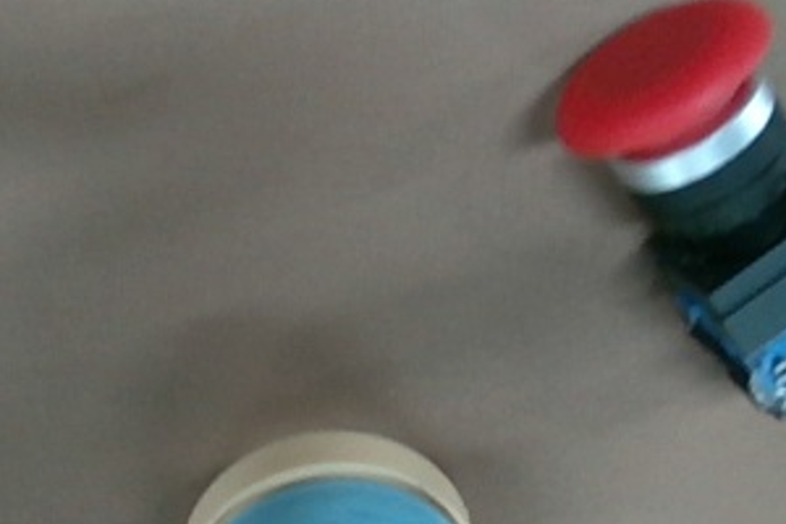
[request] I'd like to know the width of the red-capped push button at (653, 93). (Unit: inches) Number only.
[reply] 1.4
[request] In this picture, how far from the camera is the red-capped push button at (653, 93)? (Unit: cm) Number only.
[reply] 16.2
